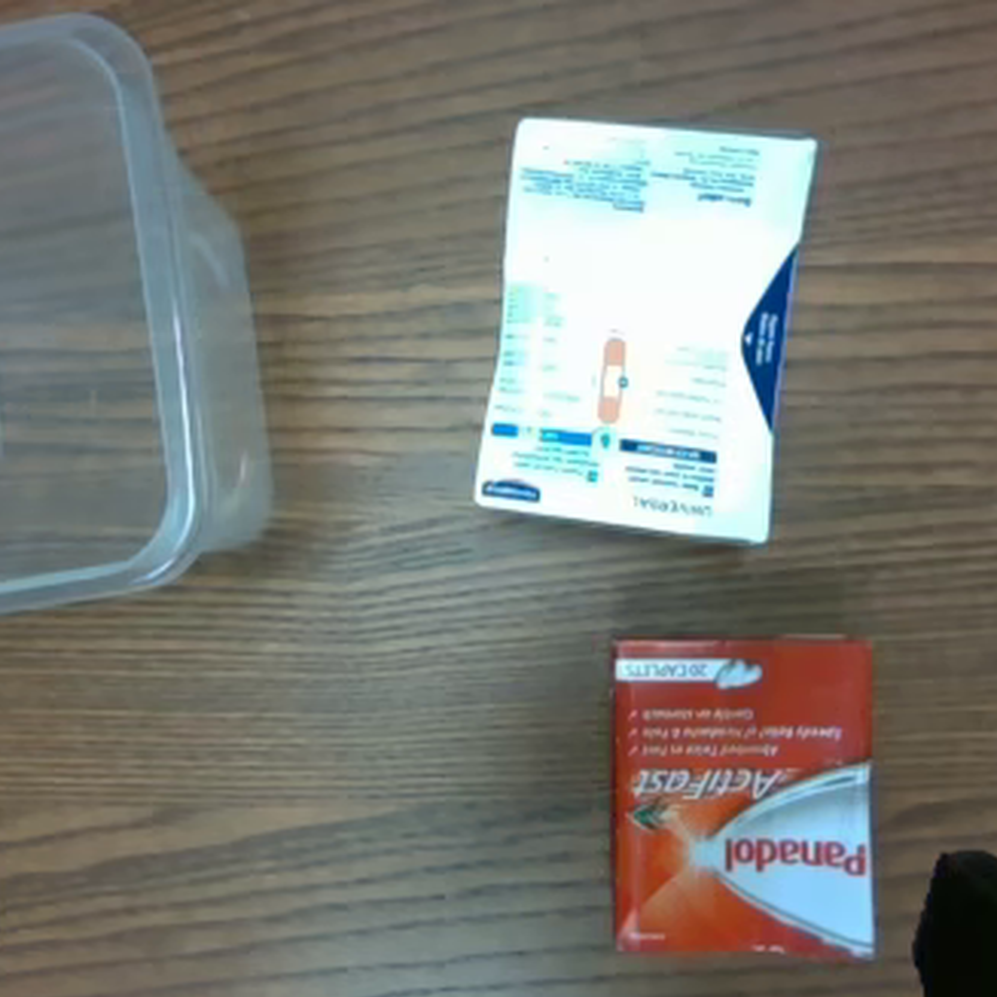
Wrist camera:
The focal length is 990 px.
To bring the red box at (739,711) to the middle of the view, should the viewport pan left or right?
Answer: right
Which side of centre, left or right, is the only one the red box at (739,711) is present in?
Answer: right
